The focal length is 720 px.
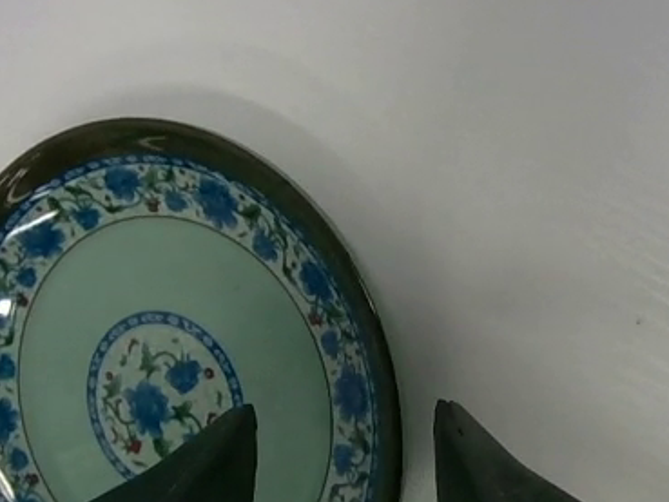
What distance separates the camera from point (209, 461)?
11.0 centimetres

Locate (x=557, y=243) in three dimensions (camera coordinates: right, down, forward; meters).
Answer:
(0.046, -0.001, 0.145)

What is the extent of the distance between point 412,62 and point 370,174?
25mm

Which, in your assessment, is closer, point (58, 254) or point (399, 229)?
point (399, 229)

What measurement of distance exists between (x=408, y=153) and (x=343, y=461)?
0.242 ft

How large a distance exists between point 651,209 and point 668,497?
5.8 cm

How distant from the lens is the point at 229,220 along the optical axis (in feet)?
0.582

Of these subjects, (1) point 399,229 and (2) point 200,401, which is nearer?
(1) point 399,229

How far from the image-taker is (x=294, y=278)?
0.171 metres

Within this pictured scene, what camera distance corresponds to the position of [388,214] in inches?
6.31

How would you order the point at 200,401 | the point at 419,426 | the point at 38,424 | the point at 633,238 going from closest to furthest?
the point at 633,238
the point at 419,426
the point at 200,401
the point at 38,424

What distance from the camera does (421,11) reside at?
0.157 metres

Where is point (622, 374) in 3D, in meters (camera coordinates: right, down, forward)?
(0.058, 0.025, 0.140)

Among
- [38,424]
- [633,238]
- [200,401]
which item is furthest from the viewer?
[38,424]

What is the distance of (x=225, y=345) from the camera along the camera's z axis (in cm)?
18.2

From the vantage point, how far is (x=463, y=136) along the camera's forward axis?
15.3cm

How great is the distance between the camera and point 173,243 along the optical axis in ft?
0.613

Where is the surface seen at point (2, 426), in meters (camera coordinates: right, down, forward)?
(-0.099, 0.053, 0.213)

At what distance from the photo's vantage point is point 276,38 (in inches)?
6.75

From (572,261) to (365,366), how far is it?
52 mm

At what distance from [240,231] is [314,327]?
3.0cm

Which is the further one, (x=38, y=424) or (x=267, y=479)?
(x=38, y=424)
